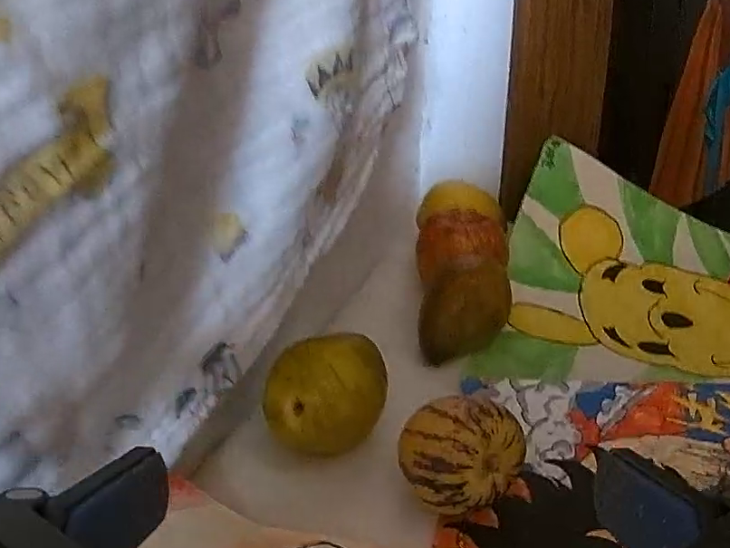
Question: To push the cloth at (x=31, y=19) off the farther of the photo's left and right edges, which side of it do I poke, right or left?
Answer: Left

Question: To tow the yellow-green round fruit at (x=328, y=383) farther from the yellow round fruit at (x=458, y=448), which way should the robot drag it, left or right?
Answer: Left

Question: Which side of the yellow-green round fruit at (x=328, y=383) would I tap, right or left as seen in the image, to move it farther from the yellow round fruit at (x=458, y=448)?
Answer: Right

